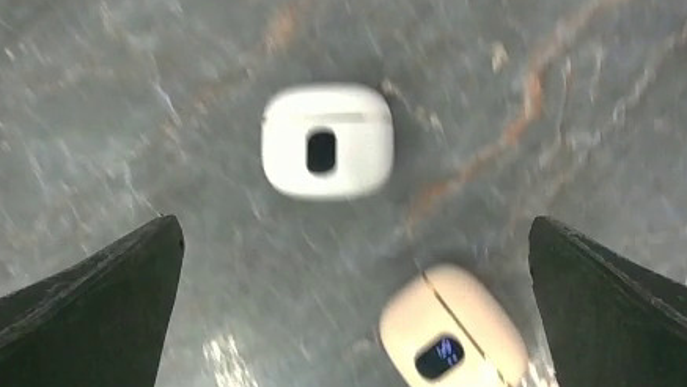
With the white charging case at <324, 142> as the reference, is the peach charging case at <453, 343> down or up on screen?
=> Down.
Judging by the photo, are the gripper fingertips left of the peach charging case at <453, 343> or right of it?
=> Left.
which way from the white charging case at <324, 142> is the gripper in the image, left or right?
=> Right.
